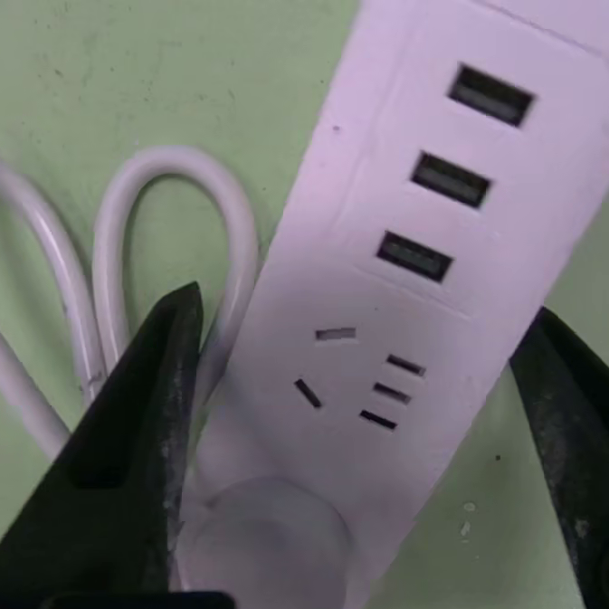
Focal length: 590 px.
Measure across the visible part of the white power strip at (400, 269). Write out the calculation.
Real span ≈ 4.6 cm
Endpoints: (288, 204), (518, 339)
Span in the image = √((518 − 288)² + (339 − 204)²) = 267 px
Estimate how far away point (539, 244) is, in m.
0.09
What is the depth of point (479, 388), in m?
0.10
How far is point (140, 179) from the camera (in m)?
0.13
